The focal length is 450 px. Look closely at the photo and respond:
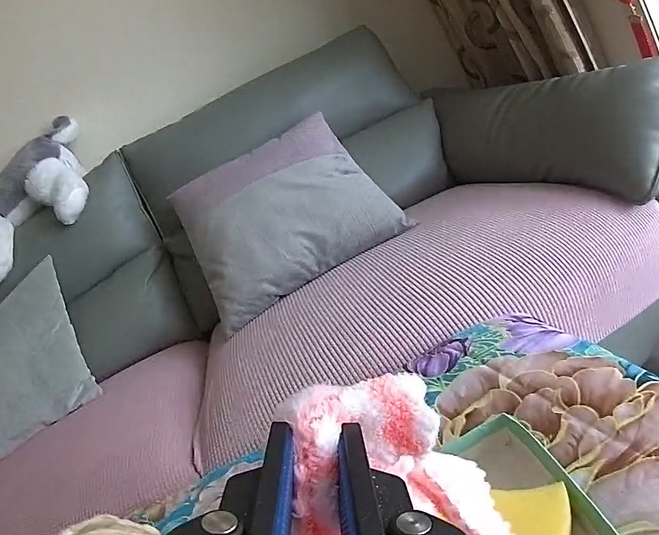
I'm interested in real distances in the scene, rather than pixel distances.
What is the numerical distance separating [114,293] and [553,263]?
93.8cm

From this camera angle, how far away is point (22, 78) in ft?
3.724

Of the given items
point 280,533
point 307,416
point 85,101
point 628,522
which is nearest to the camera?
point 280,533

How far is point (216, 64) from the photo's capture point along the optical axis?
1.270m

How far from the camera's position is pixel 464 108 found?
105.4 cm

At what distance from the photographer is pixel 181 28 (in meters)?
1.231

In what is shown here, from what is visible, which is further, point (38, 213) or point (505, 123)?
point (38, 213)

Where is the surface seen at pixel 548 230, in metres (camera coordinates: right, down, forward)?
(0.322, -0.060, 0.613)

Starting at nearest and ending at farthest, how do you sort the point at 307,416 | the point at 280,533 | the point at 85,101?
the point at 280,533 → the point at 307,416 → the point at 85,101

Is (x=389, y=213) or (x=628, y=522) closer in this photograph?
(x=628, y=522)

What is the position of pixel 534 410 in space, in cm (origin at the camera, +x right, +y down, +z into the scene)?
(16.5, 10.9, 32.1)

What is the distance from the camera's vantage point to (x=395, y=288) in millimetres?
647

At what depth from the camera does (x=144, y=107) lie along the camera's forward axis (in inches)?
48.67

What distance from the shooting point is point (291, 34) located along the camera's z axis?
1.313 metres

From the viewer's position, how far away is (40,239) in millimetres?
1015

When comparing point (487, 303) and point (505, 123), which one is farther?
point (505, 123)

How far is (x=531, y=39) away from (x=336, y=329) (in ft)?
2.956

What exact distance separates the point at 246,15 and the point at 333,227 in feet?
2.920

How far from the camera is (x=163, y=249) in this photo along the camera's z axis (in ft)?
3.517

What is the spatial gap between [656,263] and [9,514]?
3.745 feet

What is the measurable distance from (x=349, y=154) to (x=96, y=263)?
0.677 m

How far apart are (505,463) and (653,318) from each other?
53.5cm

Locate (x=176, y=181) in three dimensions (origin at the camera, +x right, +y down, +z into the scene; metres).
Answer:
(-0.382, -0.223, 1.085)
